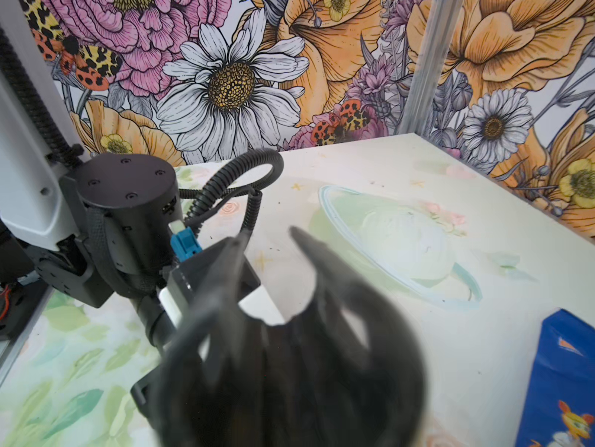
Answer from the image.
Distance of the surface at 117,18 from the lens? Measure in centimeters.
42 cm
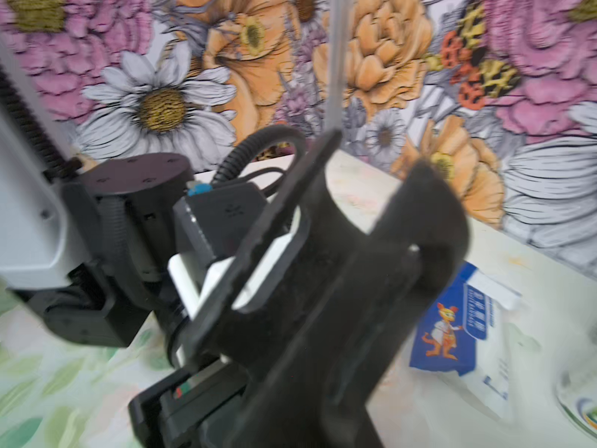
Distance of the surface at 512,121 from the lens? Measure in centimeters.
39 cm
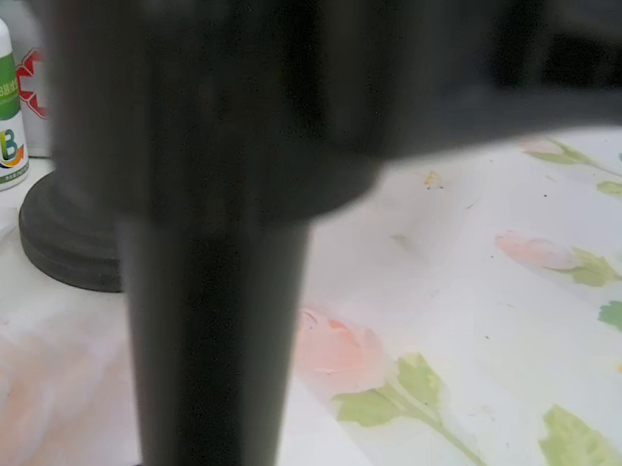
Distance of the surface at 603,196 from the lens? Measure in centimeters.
40 cm
